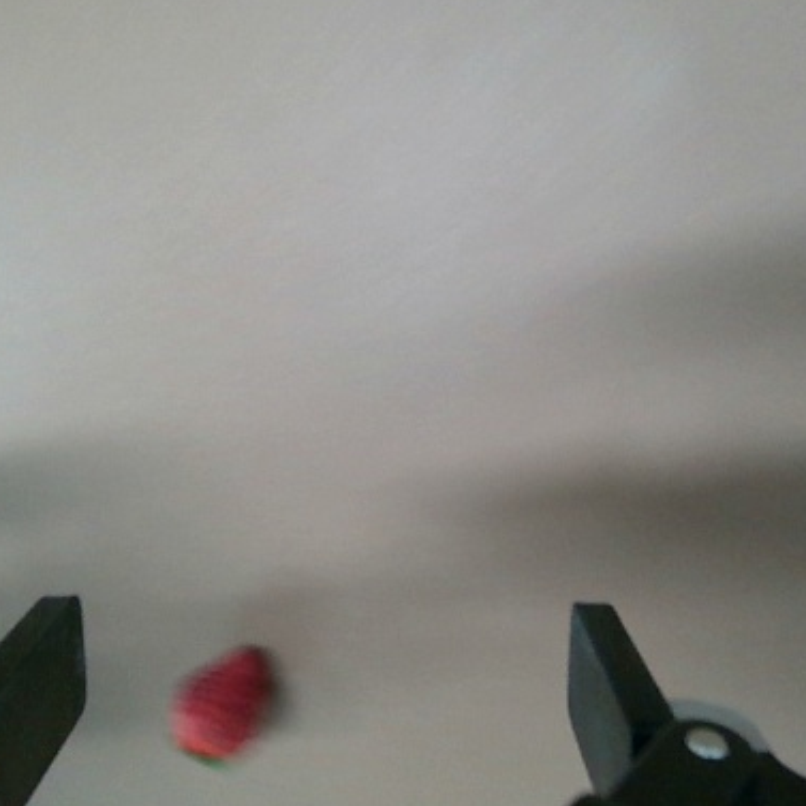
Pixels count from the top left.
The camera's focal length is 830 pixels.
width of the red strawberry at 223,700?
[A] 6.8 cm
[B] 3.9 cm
B
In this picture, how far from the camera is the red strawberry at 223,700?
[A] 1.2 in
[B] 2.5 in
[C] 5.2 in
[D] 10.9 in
D
